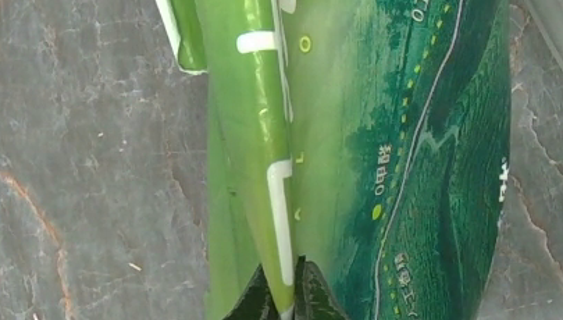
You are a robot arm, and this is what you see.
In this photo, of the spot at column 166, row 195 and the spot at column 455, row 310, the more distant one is the spot at column 166, row 195.
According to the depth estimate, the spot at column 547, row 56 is 27.3 centimetres from the camera.
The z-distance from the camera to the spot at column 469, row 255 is 24.4 centimetres.
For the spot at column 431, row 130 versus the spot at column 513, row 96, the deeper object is the spot at column 513, row 96.
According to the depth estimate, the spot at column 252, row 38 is 12.0 centimetres from the camera.
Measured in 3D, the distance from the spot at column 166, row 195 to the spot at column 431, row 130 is 21.4 centimetres.
